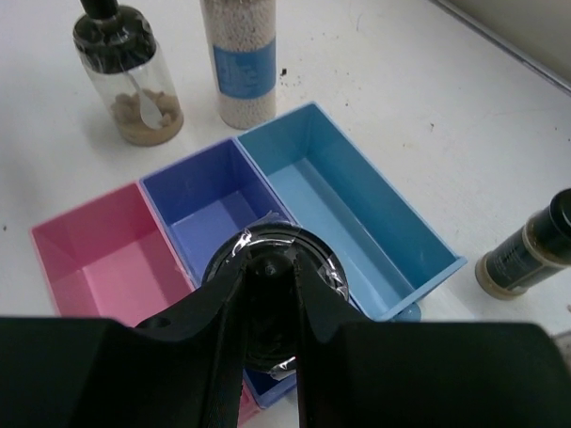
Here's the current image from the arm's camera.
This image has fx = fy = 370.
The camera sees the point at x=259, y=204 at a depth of 11.5 in.
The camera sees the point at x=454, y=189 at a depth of 13.5 in.
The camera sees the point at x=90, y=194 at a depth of 13.1 in.
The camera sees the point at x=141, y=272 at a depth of 11.5 in.
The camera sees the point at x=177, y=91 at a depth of 15.8 in.
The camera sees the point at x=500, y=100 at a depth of 16.0 in.
